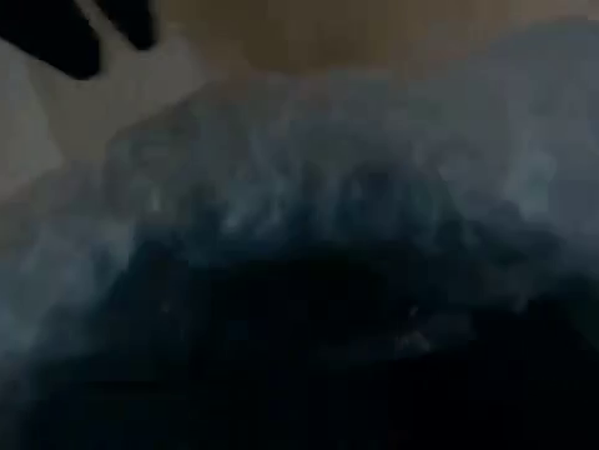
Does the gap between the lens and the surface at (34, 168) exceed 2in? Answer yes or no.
yes
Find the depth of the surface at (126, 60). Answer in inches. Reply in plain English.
Estimated at 4.3in.
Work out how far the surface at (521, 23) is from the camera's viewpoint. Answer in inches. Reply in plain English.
Looks like 4.2in.
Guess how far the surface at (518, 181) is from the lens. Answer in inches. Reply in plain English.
4.7in.
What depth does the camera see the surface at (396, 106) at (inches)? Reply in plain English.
I'd estimate 4.3in.
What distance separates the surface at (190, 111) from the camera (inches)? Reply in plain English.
Estimated at 4.6in.
